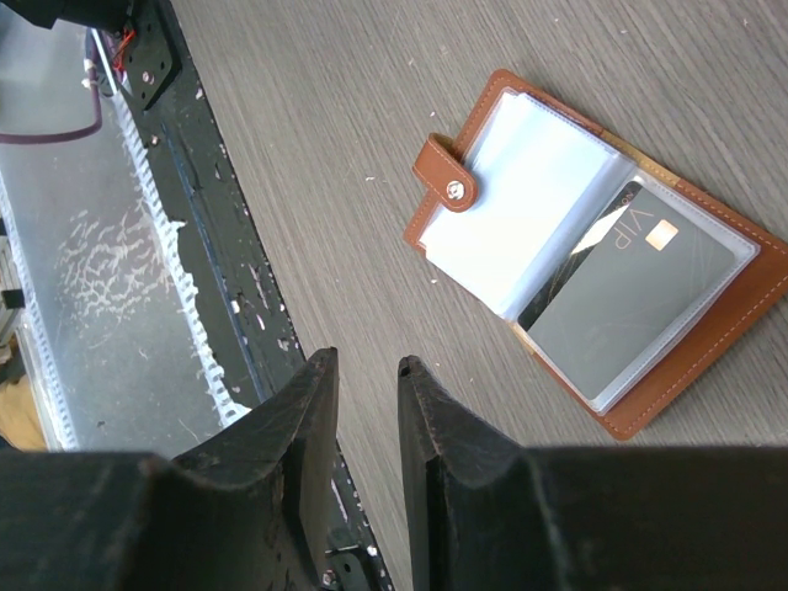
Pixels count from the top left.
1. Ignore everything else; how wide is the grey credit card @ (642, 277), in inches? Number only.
2.2
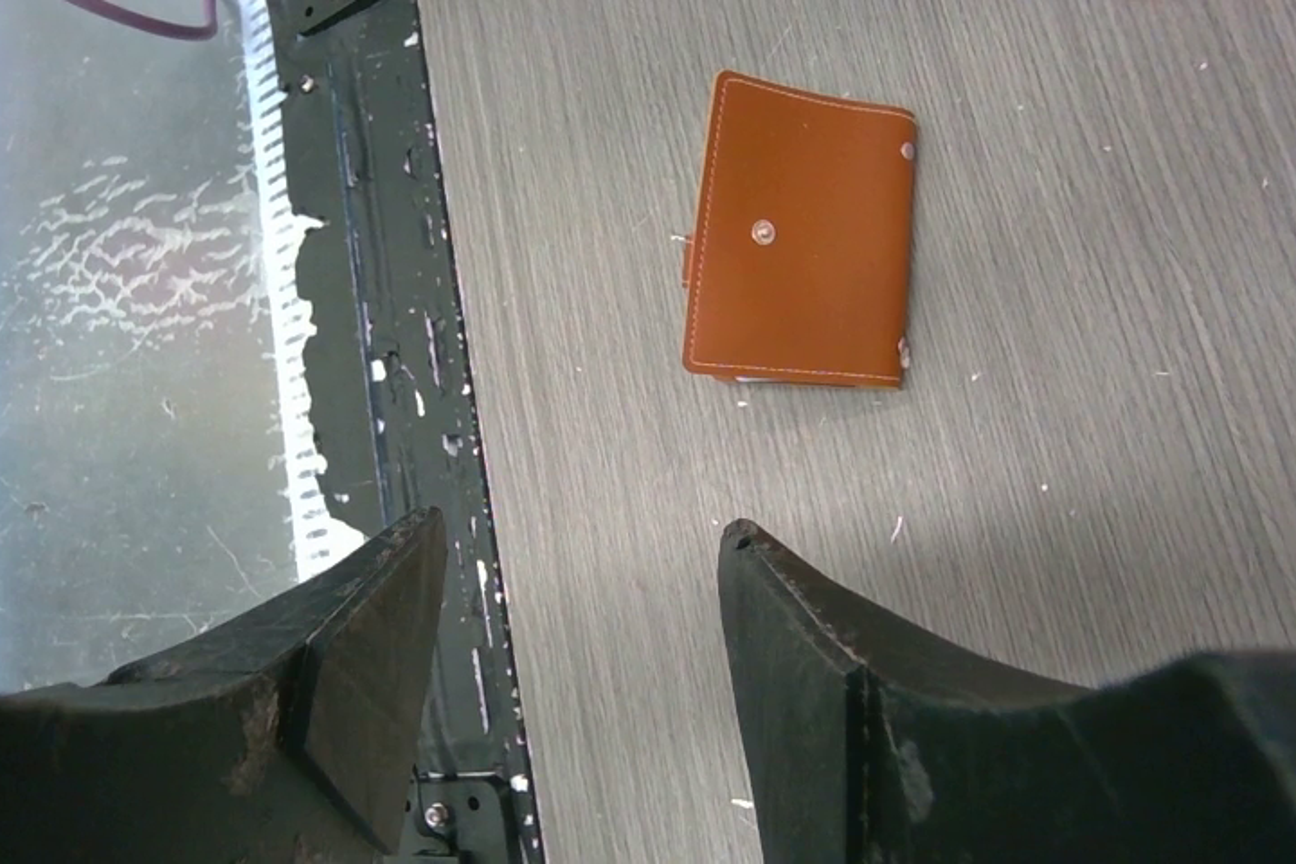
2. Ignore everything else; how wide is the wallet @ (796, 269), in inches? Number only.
3.1
